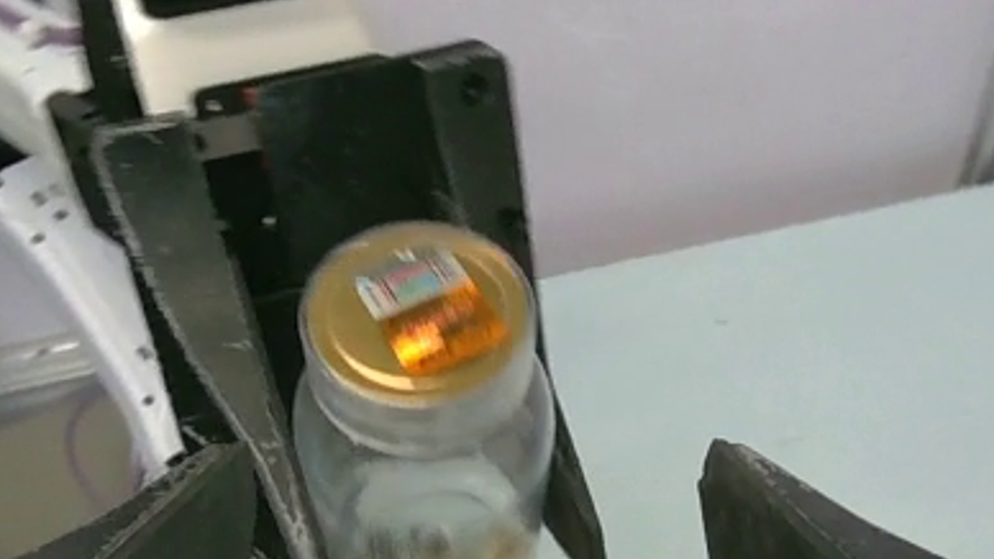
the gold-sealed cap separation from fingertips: 3.0 cm.
